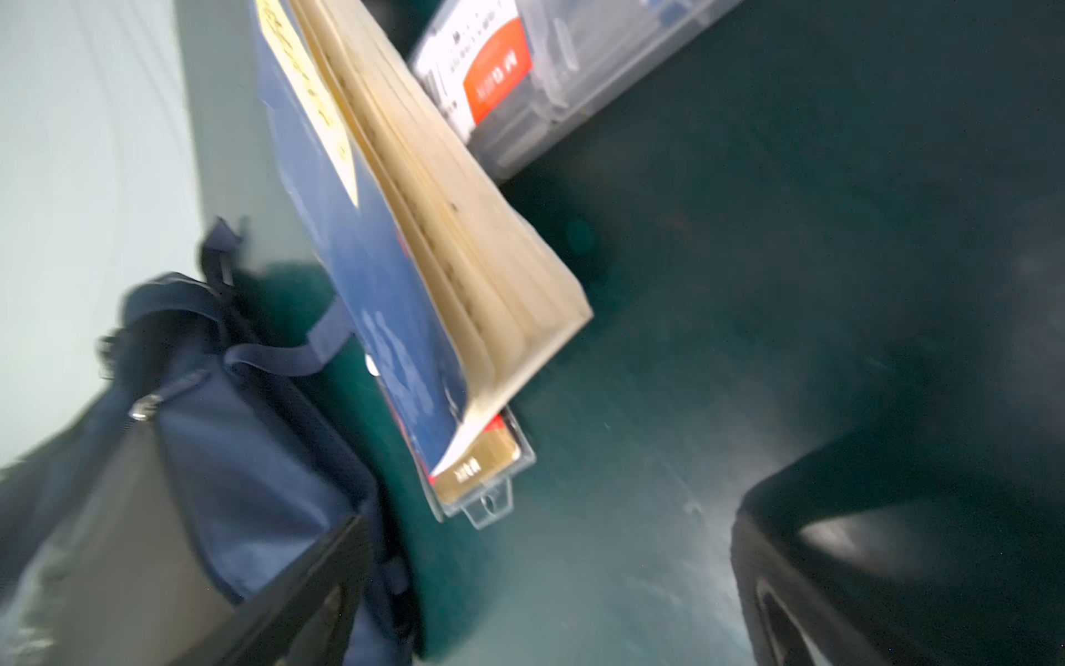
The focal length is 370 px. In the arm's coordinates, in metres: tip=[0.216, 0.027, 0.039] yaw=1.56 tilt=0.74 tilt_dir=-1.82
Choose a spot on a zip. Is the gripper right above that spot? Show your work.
Zip: at (142, 410)
Where the gripper would land: (607, 474)
Error right in the picture ≈ -0.300 m
Error up in the picture ≈ -0.049 m (measured in the arm's xy plane; from this camera angle, the point appears above the landing spot)
Picture right, in the arm's axes = (cos(yaw), sin(yaw)) = (cos(1.56), sin(1.56)) = (0.011, 1.000)
Picture up, in the arm's axes = (-sin(yaw), cos(yaw)) = (-1.000, 0.011)
Move = error right · picture right + error up · picture up = -0.300 · (0.011, 1.000) + (-0.049) · (-1.000, 0.011) = (0.046, -0.301) m
Goal = tip + move = (0.216, 0.027) + (0.046, -0.301) = (0.262, -0.274) m
Distance to move = √(0.046² + (-0.301)²) = 0.304 m
Lined up (within 0.02 m)? 0.304 ≥ 0.02, so no
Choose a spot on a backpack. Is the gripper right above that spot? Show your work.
Backpack: at (194, 539)
Where the gripper would land: (607, 474)
Error right in the picture ≈ -0.221 m
Error up in the picture ≈ -0.104 m
Picture right, in the arm's axes = (cos(yaw), sin(yaw)) = (cos(1.56), sin(1.56)) = (0.011, 1.000)
Picture up, in the arm's axes = (-sin(yaw), cos(yaw)) = (-1.000, 0.011)
Move = error right · picture right + error up · picture up = -0.221 · (0.011, 1.000) + (-0.104) · (-1.000, 0.011) = (0.102, -0.222) m
Goal = tip + move = (0.216, 0.027) + (0.102, -0.222) = (0.318, -0.195) m
Distance to move = √(0.102² + (-0.222)²) = 0.244 m
Lined up (within 0.02 m)? 0.244 ≥ 0.02, so no
